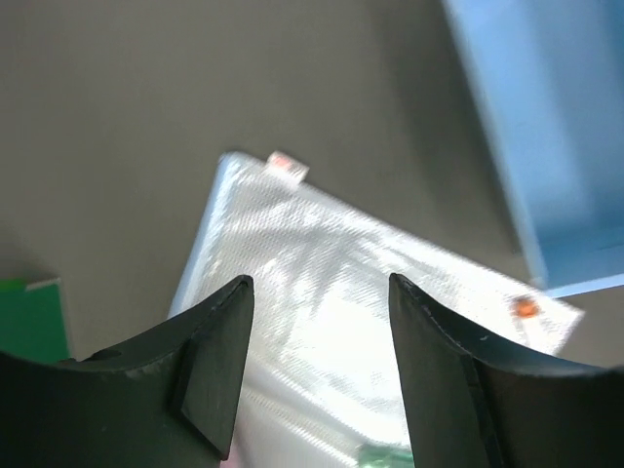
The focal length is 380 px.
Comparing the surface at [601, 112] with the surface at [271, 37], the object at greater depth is the surface at [271, 37].
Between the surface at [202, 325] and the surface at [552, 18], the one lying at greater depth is the surface at [552, 18].
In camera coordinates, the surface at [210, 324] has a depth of 10 cm.
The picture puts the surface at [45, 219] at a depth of 33 cm.
